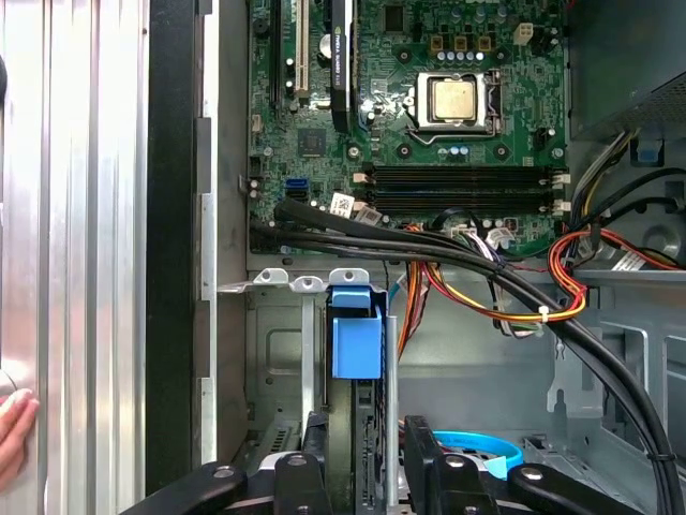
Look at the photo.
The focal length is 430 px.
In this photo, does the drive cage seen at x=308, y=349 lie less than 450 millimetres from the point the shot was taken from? yes
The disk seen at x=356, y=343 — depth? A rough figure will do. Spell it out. one hundred eighty-three millimetres
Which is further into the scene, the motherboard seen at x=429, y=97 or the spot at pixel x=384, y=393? the motherboard seen at x=429, y=97
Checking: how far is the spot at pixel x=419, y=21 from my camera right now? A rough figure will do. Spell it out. three hundred twenty-four millimetres
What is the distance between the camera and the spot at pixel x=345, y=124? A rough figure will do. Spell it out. two hundred eighty-five millimetres
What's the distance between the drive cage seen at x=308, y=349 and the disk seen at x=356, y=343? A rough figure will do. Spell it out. twenty-two millimetres
